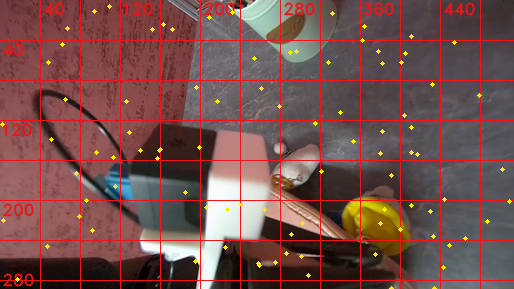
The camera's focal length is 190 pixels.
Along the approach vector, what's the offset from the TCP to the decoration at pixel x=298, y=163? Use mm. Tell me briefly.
219 mm.
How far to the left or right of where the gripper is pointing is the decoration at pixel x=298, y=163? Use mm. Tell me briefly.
100 mm right, roughly.
